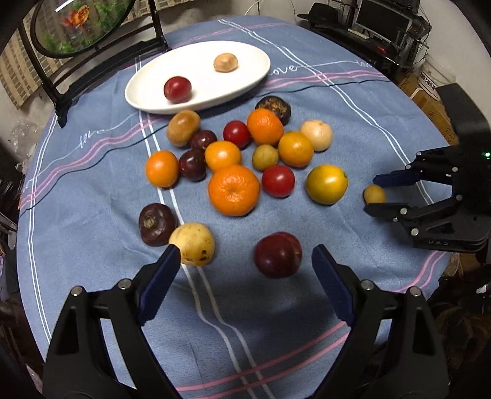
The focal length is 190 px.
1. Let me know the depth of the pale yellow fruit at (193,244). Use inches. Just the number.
5.4
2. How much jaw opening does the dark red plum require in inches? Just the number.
1.5
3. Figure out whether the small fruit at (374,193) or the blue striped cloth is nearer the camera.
blue striped cloth
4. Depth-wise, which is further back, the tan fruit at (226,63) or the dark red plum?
tan fruit
